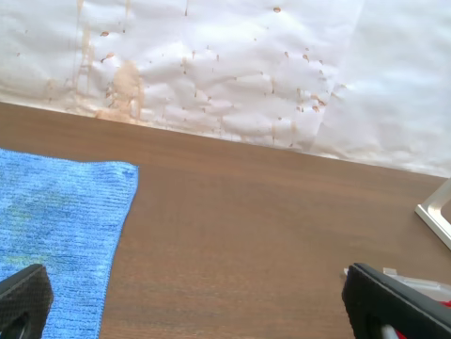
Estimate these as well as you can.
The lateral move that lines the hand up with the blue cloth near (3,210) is twenty-two centimetres left.
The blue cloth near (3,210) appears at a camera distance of thirty-four centimetres.
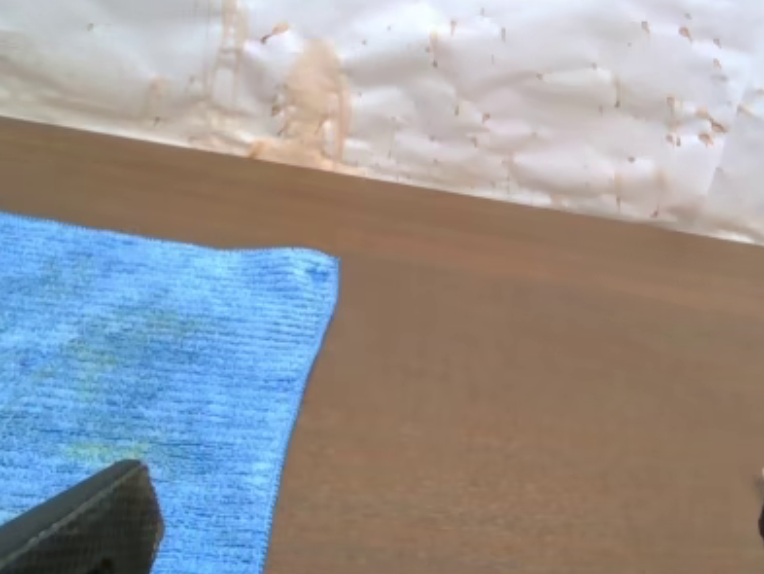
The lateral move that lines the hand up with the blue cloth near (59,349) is twenty-two centimetres left.
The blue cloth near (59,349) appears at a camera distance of thirty-four centimetres.
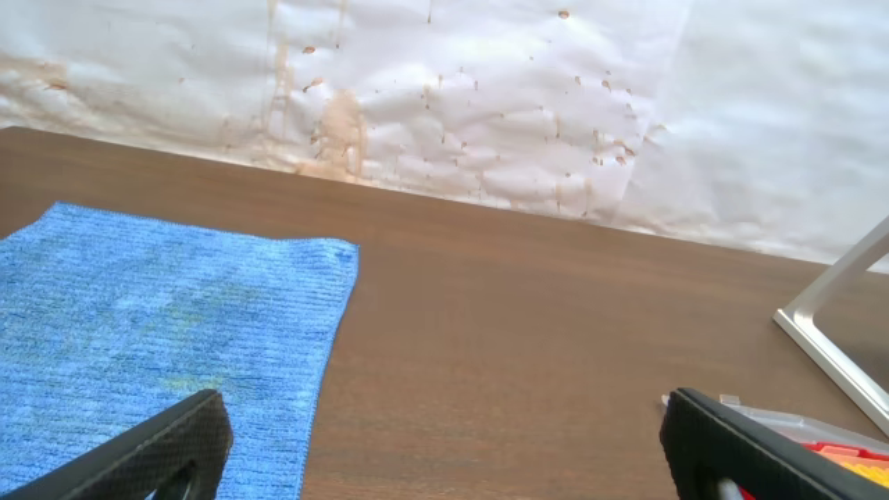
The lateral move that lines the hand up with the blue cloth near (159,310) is twenty-two centimetres left.
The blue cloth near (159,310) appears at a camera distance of thirty-four centimetres.
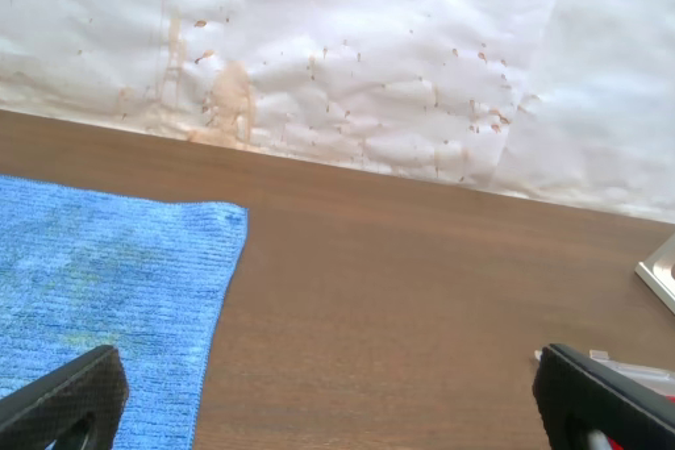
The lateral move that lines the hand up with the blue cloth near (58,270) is twenty-two centimetres left.
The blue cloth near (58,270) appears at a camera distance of thirty-four centimetres.
